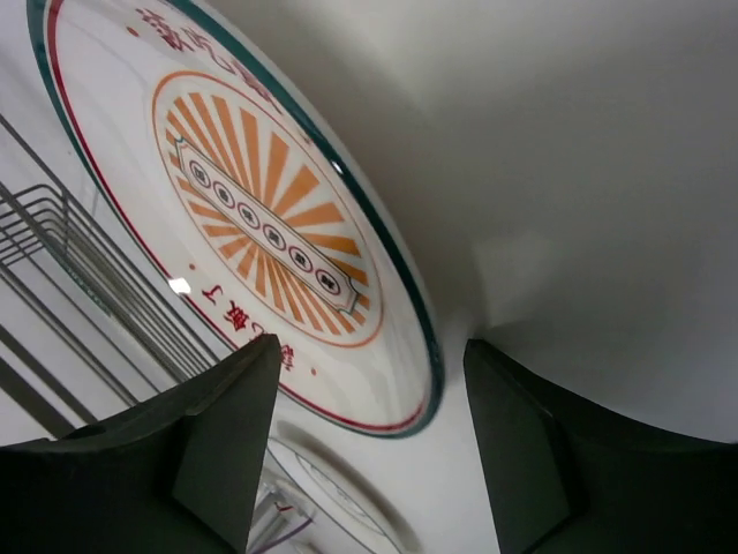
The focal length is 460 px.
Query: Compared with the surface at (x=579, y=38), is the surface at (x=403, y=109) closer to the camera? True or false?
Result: false
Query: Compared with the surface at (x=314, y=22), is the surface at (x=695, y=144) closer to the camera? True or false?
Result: true
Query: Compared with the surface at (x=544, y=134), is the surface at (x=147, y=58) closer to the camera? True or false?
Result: false
